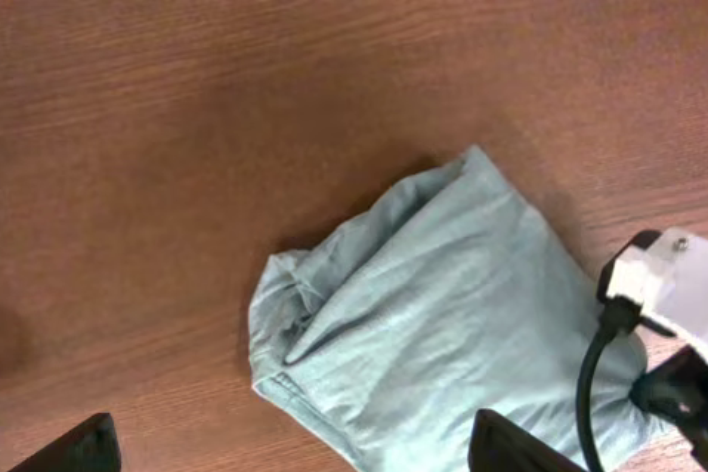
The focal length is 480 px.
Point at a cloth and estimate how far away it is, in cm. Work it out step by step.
Pixel: (423, 323)
Opposite edges: (311, 430), (577, 268)
Span in pixels = √((577 - 311)² + (430 - 268)²) = 311 px
Actual span ≈ 19.1 cm
Depth = focal length × actual span / span in pixels = 480 × 19.1 / 311 = 29.5 cm
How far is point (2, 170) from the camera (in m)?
0.295
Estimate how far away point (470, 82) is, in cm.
30.6
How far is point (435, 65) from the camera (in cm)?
30.5
